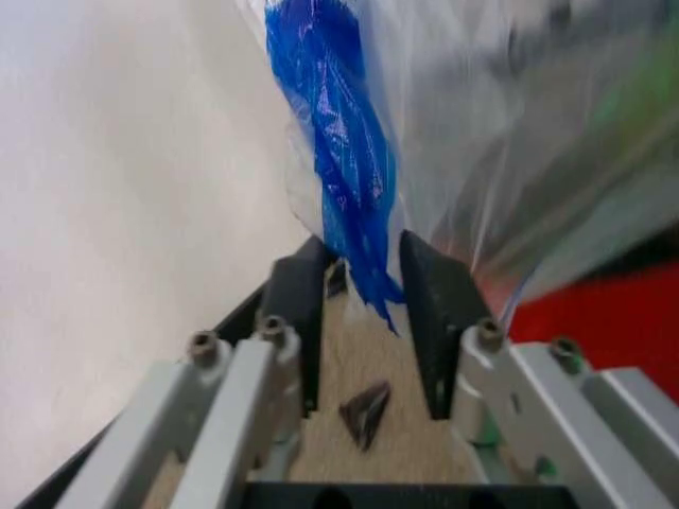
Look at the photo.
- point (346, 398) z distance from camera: 41 cm
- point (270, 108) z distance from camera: 45 cm
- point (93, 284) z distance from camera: 45 cm
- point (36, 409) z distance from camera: 49 cm
